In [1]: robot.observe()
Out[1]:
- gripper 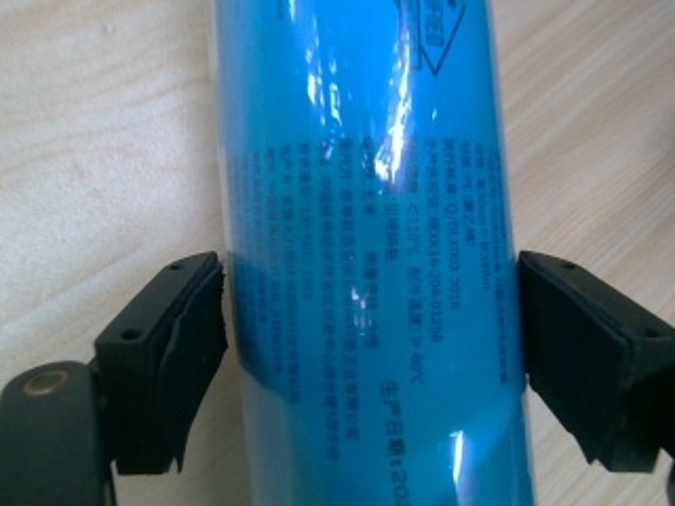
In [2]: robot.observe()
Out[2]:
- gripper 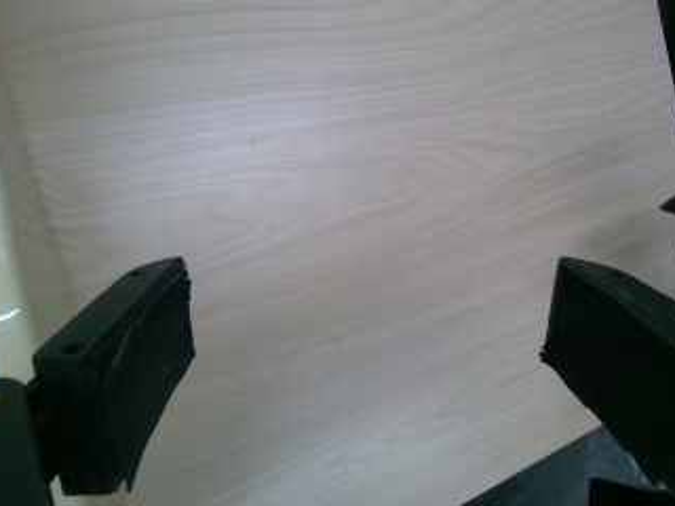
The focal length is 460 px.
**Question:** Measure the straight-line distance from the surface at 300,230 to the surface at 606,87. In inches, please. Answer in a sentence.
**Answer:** A straight line from the surface at 300,230 to the surface at 606,87 would be 12.3 in long.

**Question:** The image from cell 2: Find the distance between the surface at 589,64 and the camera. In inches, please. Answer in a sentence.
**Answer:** The surface at 589,64 lies at roughly 15.8 in from the camera.

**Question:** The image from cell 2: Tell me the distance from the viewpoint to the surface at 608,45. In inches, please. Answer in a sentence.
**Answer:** From the look of it, the surface at 608,45 is 16.2 in from the camera.

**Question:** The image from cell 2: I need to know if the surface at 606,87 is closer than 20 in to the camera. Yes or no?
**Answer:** yes

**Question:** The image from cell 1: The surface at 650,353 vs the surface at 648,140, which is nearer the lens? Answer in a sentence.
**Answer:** Between the surface at 650,353 and the surface at 648,140, the one closer to the camera is the surface at 650,353.

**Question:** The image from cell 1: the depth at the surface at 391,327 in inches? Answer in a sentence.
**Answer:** The range from the camera to the surface at 391,327 is 2.6 in.

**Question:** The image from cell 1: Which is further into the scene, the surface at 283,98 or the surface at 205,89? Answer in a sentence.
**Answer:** Of the two, the surface at 283,98 and the surface at 205,89, the farther is the surface at 205,89.

